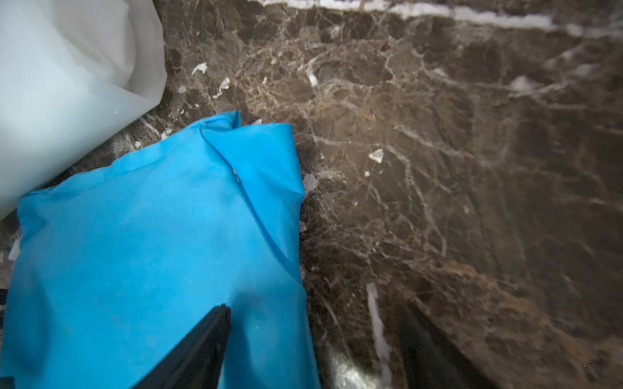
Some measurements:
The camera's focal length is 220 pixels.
**Question:** Guess how far point (458, 40) is from the lens. Give it in cm. Digits only.
**Answer:** 10.0

**Question:** Where along the depth axis is point (443, 124), counting from the camera? Give it in cm. Digits only.
**Answer:** 10.0

**Question:** i need the depth for point (120, 264)
Give it in cm. Digits only.
**Answer:** 13.3

**Question:** Point (555, 156) and point (443, 124): distance? Give it in cm. Digits only.
**Answer:** 4.2

**Question:** How far off is point (555, 156) from whoever took this picture? Give it in cm. Digits only.
**Answer:** 8.6

**Question:** Which is farther away in this picture, point (400, 80) or point (146, 222)?
**Answer:** point (146, 222)

